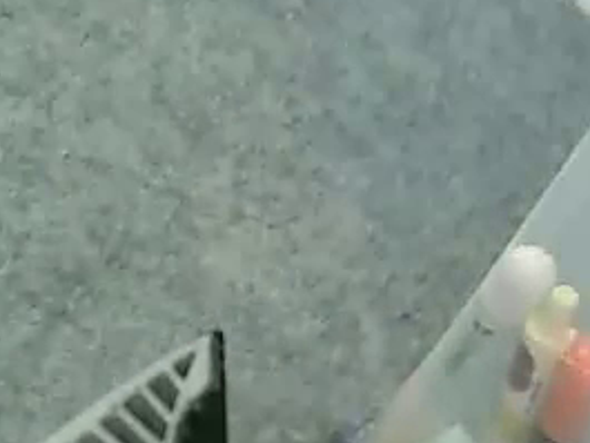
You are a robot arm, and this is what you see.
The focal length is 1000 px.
From the camera's point of view, which is nearer: the spot at pixel (16, 72) or the spot at pixel (352, 152)? The spot at pixel (16, 72).
Give the depth of the spot at pixel (45, 143) relative to the camera. Don't use digits. Thirty-four centimetres.
Guess how far the spot at pixel (343, 50) is from the lens. Don't use digits. Forty-two centimetres.
Looking at this photo, what's the depth of the spot at pixel (361, 294)? Don't use digits. Thirty-seven centimetres.
Give me the range from the camera to the spot at pixel (194, 112). Don't use digits. Thirty-seven centimetres.
what depth is the spot at pixel (145, 232) at
Don't use digits. Thirty-four centimetres.
